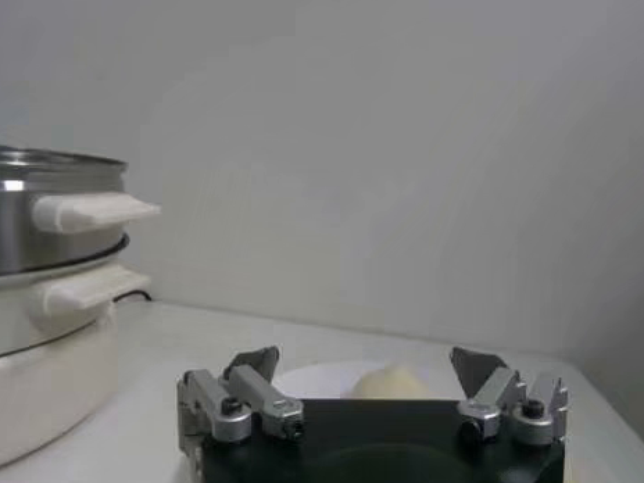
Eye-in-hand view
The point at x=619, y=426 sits 0.46m from the camera.
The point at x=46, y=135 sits 0.71m from the camera.
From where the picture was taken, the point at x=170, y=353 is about 0.55m away.
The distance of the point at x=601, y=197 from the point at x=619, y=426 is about 0.29m.
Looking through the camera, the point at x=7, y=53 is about 0.70m away.
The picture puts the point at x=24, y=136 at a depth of 0.72m.
